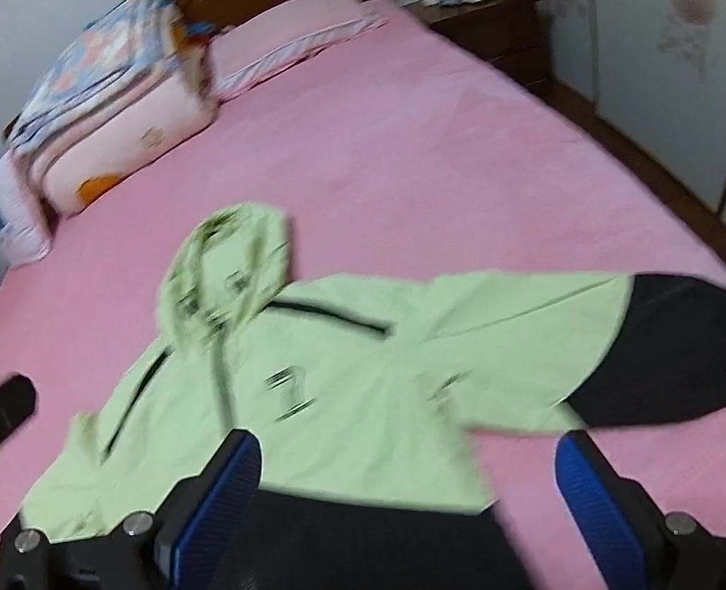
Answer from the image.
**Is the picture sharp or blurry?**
Somewhat blurry

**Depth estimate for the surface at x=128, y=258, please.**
89.3 cm

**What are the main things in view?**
Hooded jacket, bed, pillow, folded bedding, gripper fingers

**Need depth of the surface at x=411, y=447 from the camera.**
41.5 cm

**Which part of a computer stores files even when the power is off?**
The hard drive or SSD

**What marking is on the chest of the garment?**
A small dark logo-like print

